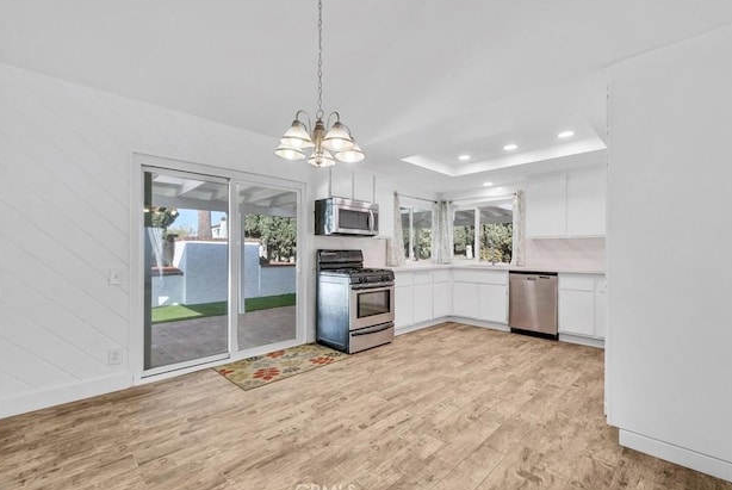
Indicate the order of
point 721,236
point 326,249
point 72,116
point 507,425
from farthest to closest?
1. point 326,249
2. point 72,116
3. point 507,425
4. point 721,236

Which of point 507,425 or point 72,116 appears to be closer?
point 507,425

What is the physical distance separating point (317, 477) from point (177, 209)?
2681 mm

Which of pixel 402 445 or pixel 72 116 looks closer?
pixel 402 445

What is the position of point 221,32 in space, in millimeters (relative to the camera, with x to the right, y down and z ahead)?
(-878, -1289, 2043)

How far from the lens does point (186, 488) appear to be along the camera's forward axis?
1.66 meters

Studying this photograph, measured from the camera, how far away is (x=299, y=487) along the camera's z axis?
5.46ft

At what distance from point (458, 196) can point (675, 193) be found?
4.34 meters

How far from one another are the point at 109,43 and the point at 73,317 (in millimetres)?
2020

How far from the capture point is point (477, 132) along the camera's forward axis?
3308 millimetres

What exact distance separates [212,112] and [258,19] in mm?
1442

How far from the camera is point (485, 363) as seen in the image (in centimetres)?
351

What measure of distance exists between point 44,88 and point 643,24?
3945 millimetres

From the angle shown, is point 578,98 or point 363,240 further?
point 363,240

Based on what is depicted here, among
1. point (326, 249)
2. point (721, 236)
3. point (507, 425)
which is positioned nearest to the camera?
point (721, 236)

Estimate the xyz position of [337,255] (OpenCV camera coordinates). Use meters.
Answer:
(-0.37, 0.14, 4.51)

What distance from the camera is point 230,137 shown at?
3.53 meters

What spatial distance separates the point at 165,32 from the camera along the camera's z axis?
80.6 inches

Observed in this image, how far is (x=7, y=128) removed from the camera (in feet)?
7.88

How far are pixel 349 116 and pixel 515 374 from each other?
114 inches

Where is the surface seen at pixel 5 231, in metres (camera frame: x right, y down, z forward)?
(-2.54, -0.09, 2.38)

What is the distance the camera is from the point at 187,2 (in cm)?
182

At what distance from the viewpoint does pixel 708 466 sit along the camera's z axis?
1.75 metres
